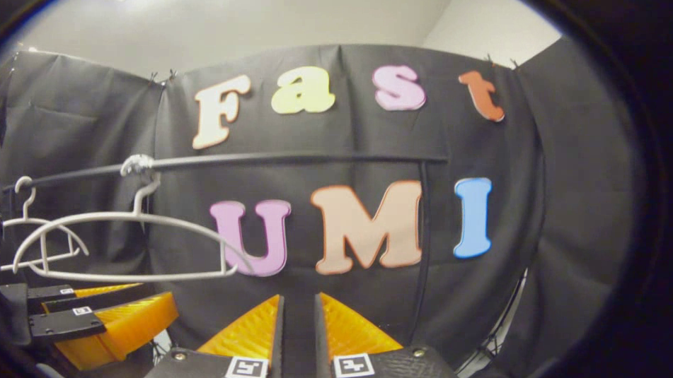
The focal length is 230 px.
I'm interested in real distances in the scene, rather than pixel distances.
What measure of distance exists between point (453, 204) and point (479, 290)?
0.400 m

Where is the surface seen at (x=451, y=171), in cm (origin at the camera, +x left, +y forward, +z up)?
(-38.9, 69.2, 7.2)

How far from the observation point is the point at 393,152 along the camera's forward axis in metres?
0.714

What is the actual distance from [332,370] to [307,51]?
1105 mm

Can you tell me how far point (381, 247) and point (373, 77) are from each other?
708 millimetres

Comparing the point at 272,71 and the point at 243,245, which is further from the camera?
the point at 272,71

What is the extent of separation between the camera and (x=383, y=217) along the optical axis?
2.231 feet

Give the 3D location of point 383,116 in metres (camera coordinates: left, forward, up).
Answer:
(-0.172, 0.743, 0.284)

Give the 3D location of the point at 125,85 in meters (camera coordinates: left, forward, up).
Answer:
(0.933, 0.591, 0.594)

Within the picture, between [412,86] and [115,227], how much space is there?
1.265m

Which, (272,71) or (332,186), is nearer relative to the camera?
(332,186)

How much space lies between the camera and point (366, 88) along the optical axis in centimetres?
77.1

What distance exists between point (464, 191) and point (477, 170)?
10.6cm

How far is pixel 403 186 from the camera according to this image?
0.681 meters

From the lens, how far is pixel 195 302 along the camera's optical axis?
2.119ft

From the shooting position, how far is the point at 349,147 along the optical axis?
0.719 meters

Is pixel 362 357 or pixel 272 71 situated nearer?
pixel 362 357

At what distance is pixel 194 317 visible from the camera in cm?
63.0

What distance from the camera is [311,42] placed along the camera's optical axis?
88.5 cm

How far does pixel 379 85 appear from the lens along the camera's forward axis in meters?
0.769

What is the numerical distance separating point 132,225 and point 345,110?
0.952m
